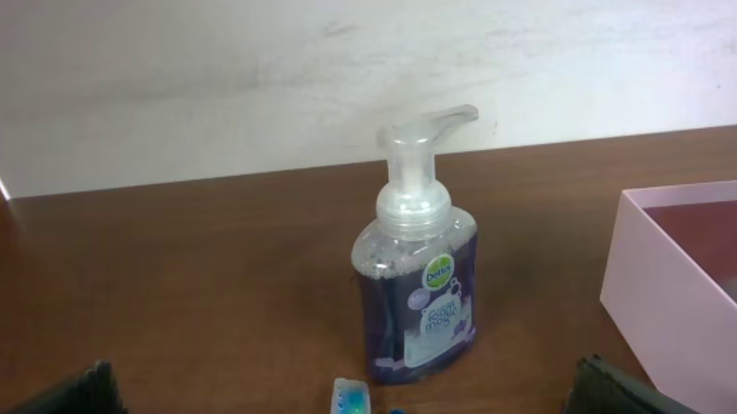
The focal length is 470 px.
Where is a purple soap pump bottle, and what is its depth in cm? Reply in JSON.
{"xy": [412, 256], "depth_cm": 25.4}
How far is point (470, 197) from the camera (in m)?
0.510
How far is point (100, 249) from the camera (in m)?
0.512
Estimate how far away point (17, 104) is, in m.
0.612
